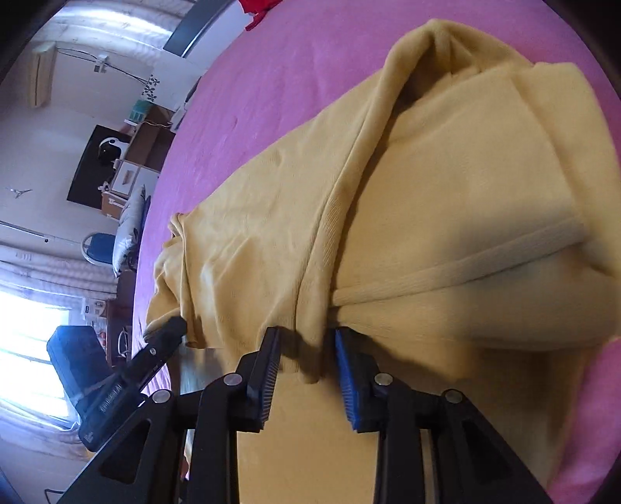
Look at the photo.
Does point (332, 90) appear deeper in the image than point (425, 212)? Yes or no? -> yes
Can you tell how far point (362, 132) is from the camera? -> ~11.1 centimetres
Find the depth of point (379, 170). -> ~11.2 centimetres
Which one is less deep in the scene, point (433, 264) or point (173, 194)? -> point (433, 264)
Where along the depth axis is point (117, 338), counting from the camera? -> ~116.2 centimetres
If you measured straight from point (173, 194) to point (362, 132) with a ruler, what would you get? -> ~46.0 centimetres
